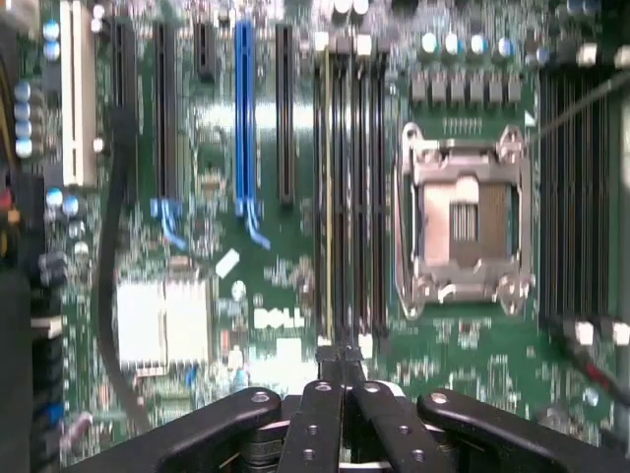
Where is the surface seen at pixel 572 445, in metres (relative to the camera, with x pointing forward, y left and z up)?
(0.080, -0.054, -0.043)

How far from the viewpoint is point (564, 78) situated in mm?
208

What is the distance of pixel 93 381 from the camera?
0.201 m

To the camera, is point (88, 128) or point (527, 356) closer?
point (88, 128)

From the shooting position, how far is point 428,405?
0.098 meters

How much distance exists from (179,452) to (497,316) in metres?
0.187

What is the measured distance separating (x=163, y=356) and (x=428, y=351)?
14.0 centimetres

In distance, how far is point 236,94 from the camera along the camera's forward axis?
0.197 m

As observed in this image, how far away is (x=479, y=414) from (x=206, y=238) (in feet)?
0.501

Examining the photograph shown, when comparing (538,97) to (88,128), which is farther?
(538,97)

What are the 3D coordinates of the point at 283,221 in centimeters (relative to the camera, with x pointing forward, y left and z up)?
(20.5, 1.6, 1.1)

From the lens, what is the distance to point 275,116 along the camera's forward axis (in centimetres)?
20.4

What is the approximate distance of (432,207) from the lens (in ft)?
0.679

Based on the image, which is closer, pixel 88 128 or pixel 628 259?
pixel 88 128

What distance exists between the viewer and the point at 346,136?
0.204m

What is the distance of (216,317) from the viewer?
0.669 feet

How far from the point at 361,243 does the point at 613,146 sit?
0.154m
